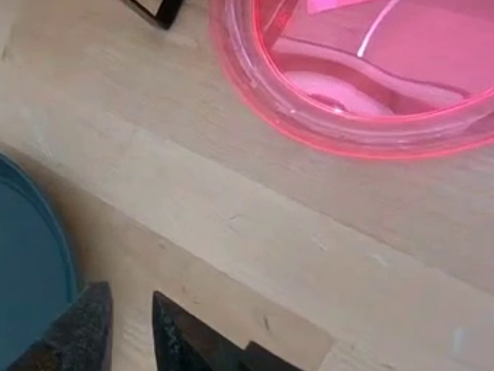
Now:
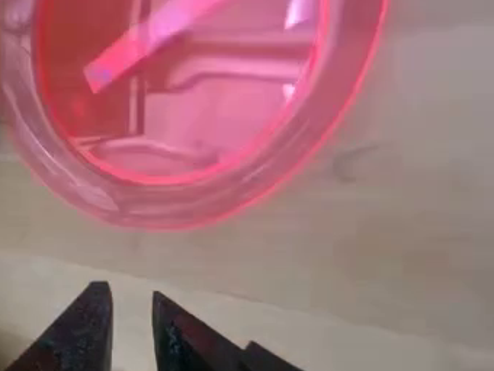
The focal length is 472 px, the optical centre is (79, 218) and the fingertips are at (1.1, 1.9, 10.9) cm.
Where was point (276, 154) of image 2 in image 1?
[468, 124]
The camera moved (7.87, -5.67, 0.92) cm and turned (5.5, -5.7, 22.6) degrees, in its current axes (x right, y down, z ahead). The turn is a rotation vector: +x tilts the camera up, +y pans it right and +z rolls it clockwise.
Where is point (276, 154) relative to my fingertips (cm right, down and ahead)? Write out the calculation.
Match in image 1: (468, 124)
Lens distortion: small
Corrected for the turn = (468, 124) rotated by (-5.5, 5.7, -22.6) degrees = (475, 5)
Disparity in x = 475 - 276 = 199 px
Pixels from centre = 475 - 79 = 396 px
Depth = (focal length * move right - pixels from centre * move ahead) / disparity = (472 * 7.87 - 396 * 0.92) / 199 = (3714.64 - 364.32) / 199 = 3350.32 / 199 = 16.8 cm
Right of the camera = (x - centre x) * depth / focal length = (276 - 79) * 16.8 / 472 = 7.0 cm
Down from the camera = (y - centre y) * depth / focal length = (154 - 218) * 16.8 / 472 = -2.3 cm
Offset = (right, down, depth) - fingertips = (7.0, -2.3, 16.8) - (1.1, 1.9, 10.9) = (5.9, -4.2, 5.9) cm
Between the fingers? no
